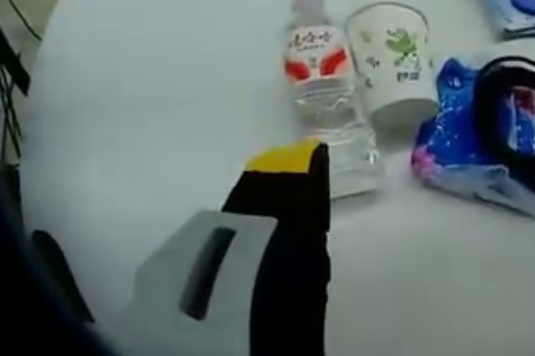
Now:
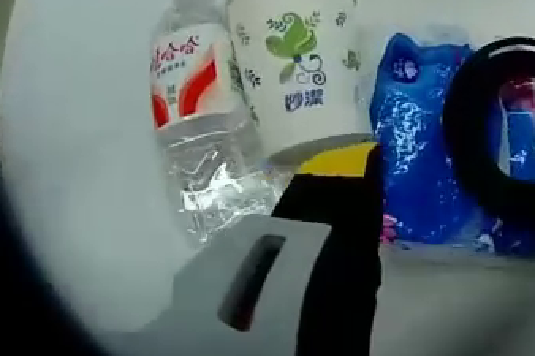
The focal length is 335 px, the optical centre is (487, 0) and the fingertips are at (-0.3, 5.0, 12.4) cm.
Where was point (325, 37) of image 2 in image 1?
[420, 46]
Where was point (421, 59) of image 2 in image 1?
[465, 76]
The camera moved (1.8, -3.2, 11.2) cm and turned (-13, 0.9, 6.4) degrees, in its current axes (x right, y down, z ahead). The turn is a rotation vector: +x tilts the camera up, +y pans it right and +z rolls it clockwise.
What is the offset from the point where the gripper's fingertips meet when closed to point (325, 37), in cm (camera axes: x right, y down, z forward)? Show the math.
In image 1: (420, 46)
Lens distortion: too large to triangulate
Depth ~ 13.4 cm
Right of the camera ~ -7.1 cm
Down from the camera ~ 1.6 cm
From the fingertips = (right, down, depth) - fingertips = (-7.1, 1.6, 13.4) - (-0.3, 5.0, 12.4) = (-6.8, -3.4, 1.0) cm
Is that point where the fingertips would close? no
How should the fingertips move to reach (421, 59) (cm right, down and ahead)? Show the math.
In image 1: (465, 76)
Lens distortion: small
With the camera's turn undone = (465, 76) rotated by (13, -0.9, -6.4) degrees = (465, 1)
Shift in y = 1 - 59 = -58 px
Pixels from centre = 1 - 0 = 1 px
Depth = (focal length * move down - pixels from centre * move ahead) / shift = (335 * (-3.2) - 1 * 11.2) / (-58) = (-1072 - 11.2) / (-58) = -1083.2 / (-58) = 18.7 cm
Right of the camera = (x - centre x) * depth / focal length = (421 - 487) * 18.7 / 335 = -3.7 cm
Down from the camera = (y - centre y) * depth / focal length = (59 - 0) * 18.7 / 335 = 3.3 cm
From the fingertips = (right, down, depth) - fingertips = (-3.7, 3.3, 18.7) - (-0.3, 5.0, 12.4) = (-3.4, -1.7, 6.3) cm
Is that point where the fingertips would close? no
